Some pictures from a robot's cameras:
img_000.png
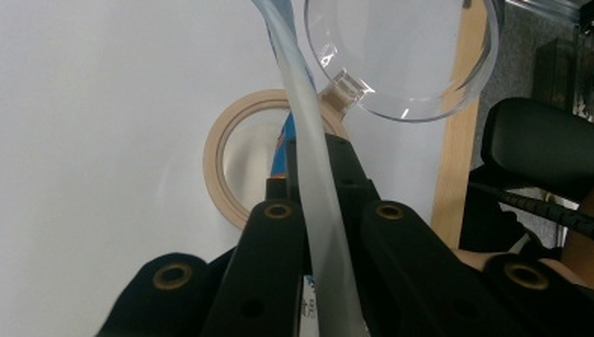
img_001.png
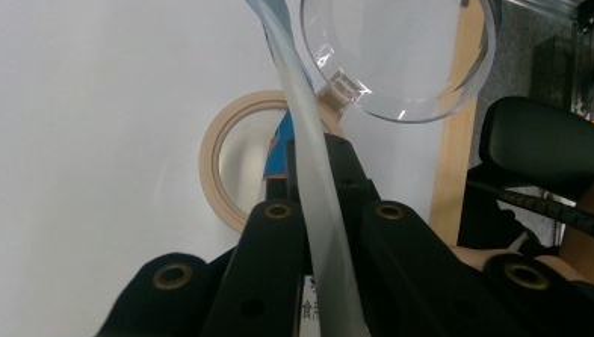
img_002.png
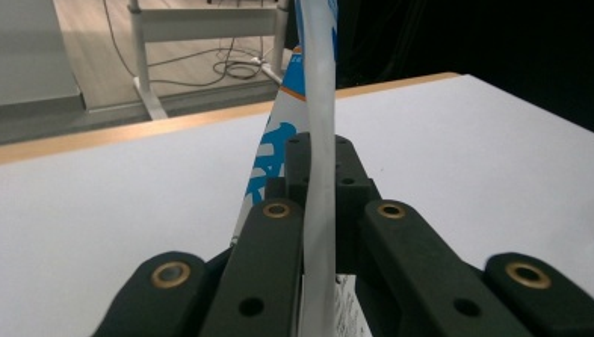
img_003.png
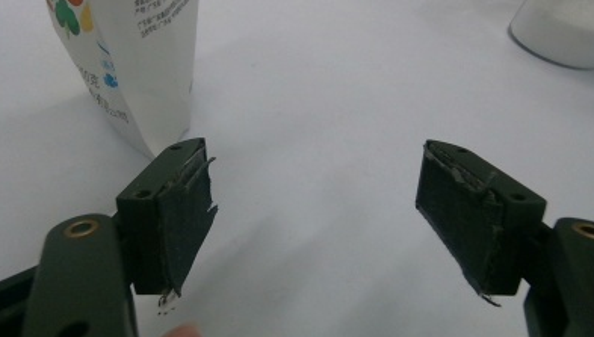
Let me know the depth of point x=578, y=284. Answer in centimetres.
5.6cm
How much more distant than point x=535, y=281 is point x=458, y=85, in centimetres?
15.4cm
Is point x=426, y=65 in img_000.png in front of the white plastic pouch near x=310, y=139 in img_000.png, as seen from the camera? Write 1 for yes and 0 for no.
0
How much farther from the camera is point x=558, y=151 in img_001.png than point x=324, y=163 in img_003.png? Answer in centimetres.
19.3cm
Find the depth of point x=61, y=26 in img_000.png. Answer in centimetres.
24.6cm
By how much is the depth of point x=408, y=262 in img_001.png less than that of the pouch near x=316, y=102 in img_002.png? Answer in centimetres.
3.2cm
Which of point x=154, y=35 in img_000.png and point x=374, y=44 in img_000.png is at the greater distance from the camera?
point x=374, y=44 in img_000.png
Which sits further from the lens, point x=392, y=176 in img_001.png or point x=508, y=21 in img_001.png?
point x=508, y=21 in img_001.png
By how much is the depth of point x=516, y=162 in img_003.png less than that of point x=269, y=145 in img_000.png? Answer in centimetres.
7.8cm
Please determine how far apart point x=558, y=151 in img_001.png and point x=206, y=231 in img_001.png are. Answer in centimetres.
37.4cm
